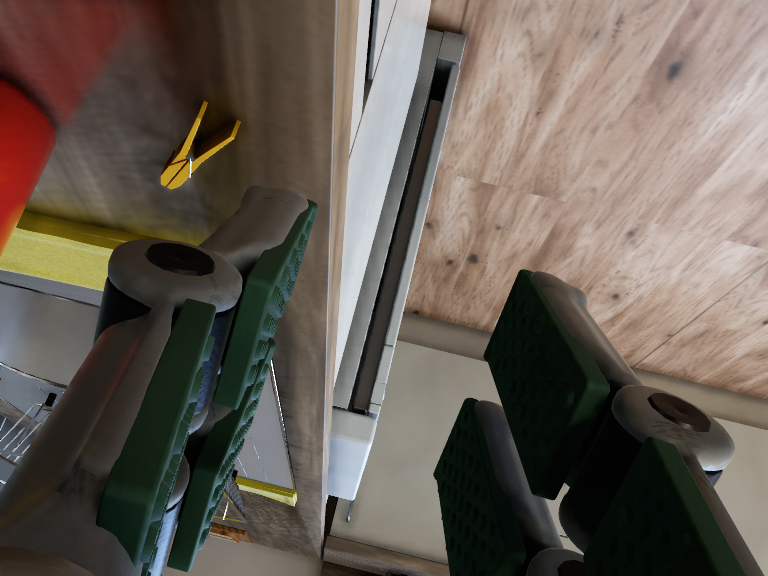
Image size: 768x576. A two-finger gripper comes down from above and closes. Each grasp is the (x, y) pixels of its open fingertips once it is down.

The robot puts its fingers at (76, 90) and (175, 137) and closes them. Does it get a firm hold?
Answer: No

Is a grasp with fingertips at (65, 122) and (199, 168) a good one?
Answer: No

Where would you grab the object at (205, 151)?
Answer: [[160, 129], [229, 164]]

